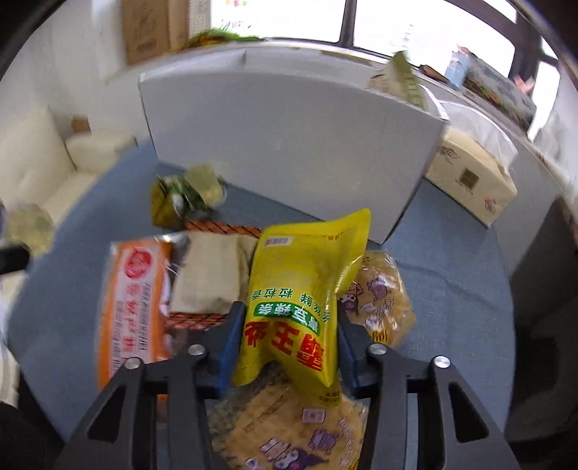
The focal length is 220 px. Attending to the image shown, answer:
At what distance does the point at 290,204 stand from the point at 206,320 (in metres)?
0.123

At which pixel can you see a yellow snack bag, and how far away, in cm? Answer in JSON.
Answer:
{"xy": [300, 289], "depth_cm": 10.6}

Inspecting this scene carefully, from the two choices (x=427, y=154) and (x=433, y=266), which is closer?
(x=427, y=154)

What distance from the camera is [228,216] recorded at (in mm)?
192

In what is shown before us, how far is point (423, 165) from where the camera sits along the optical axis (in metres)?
0.111

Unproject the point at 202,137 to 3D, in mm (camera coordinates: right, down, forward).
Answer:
(-79, -107, 181)

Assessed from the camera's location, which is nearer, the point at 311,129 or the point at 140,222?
the point at 311,129

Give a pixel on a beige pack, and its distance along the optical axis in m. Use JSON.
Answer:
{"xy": [210, 275], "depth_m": 0.138}

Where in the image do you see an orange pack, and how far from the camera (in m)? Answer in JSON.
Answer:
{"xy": [134, 300], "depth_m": 0.126}

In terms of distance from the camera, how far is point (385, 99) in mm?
94

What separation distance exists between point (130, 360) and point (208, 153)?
19.0cm

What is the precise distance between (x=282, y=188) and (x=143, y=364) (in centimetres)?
16.6

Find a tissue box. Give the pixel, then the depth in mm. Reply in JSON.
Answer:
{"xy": [470, 181], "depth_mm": 200}

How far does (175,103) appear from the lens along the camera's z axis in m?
0.158

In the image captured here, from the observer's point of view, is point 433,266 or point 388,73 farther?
point 433,266

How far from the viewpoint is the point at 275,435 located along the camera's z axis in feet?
0.281

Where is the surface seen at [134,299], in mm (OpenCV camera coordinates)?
(-105, 35, 127)

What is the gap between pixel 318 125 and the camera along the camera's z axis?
128 mm

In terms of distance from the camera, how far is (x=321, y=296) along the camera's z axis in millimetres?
106

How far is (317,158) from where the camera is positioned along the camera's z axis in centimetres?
14.8

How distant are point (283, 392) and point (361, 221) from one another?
0.113 metres
